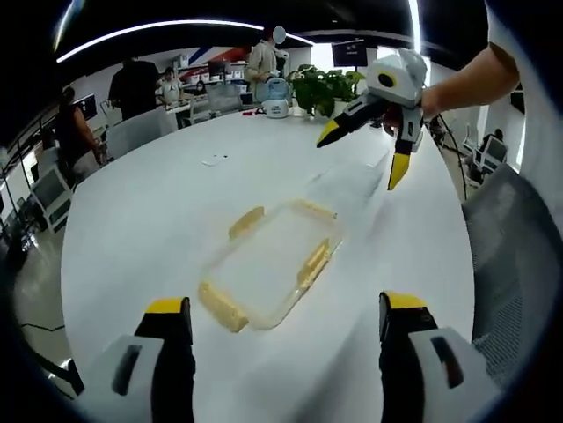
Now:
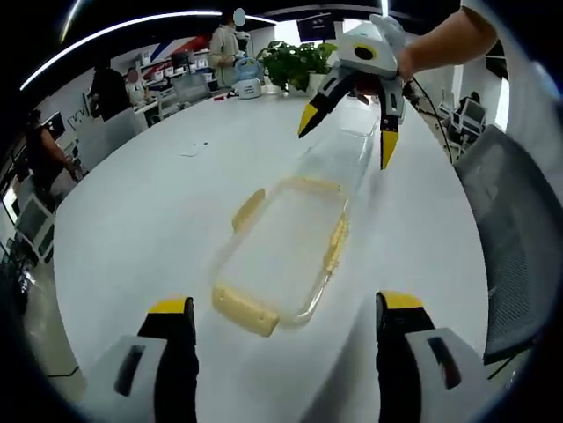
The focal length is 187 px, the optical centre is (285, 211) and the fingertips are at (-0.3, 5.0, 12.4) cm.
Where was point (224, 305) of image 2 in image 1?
[206, 297]
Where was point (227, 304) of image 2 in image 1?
[208, 297]
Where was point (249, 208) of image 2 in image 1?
[247, 221]
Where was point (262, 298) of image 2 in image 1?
[240, 299]
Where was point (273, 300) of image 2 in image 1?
[248, 302]
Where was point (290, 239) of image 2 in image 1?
[277, 254]
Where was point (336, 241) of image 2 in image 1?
[314, 263]
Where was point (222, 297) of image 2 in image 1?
[205, 290]
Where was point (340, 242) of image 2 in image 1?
[321, 264]
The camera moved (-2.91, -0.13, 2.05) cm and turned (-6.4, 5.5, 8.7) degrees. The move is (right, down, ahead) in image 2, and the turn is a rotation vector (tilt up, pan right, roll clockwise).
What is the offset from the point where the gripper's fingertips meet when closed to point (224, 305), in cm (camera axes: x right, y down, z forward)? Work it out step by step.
Match in image 1: (206, 297)
Lens distortion: too large to triangulate
Depth by eye ≈ 14.3 cm
Right of the camera ≈ -5.3 cm
Down from the camera ≈ 8.3 cm
From the fingertips = (right, down, depth) - fingertips = (-5.3, 8.3, 14.3) - (-0.3, 5.0, 12.4) = (-5.0, 3.3, 1.9) cm
Between the fingers? no
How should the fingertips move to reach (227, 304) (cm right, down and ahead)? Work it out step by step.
Match in image 1: (208, 297)
Lens distortion: too large to triangulate
Depth by eye ≈ 14.2 cm
Right of the camera ≈ -5.0 cm
Down from the camera ≈ 8.1 cm
From the fingertips = (right, down, depth) - fingertips = (-5.0, 8.1, 14.2) - (-0.3, 5.0, 12.4) = (-4.7, 3.1, 1.8) cm
Between the fingers? no
